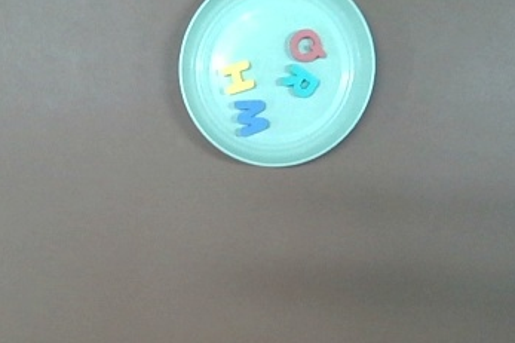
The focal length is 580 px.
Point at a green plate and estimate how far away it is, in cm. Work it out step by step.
Location: (337, 123)
Endpoints: (178, 66), (374, 66)
Apparent size = 374 - 178 = 196 px
Physical size: about 20.0 cm
Distance from the camera = focal length * physical size / apparent size = 580 * 20.0 / 196 = 59.2 cm
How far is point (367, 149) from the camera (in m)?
0.625
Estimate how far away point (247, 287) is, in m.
0.659
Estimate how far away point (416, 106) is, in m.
0.614
